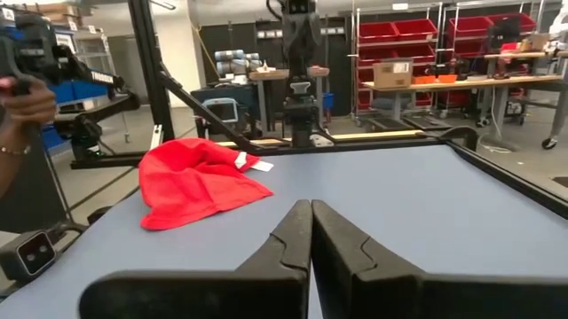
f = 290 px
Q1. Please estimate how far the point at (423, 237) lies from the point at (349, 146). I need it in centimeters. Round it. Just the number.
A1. 39

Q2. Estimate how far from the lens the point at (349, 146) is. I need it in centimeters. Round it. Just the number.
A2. 75

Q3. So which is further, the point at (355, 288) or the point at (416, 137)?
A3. point at (416, 137)

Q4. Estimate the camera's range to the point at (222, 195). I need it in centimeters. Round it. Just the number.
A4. 54

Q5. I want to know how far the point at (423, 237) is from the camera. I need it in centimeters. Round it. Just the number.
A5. 39

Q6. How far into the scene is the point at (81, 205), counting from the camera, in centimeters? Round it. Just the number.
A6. 252

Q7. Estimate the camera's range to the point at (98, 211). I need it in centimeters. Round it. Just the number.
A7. 53

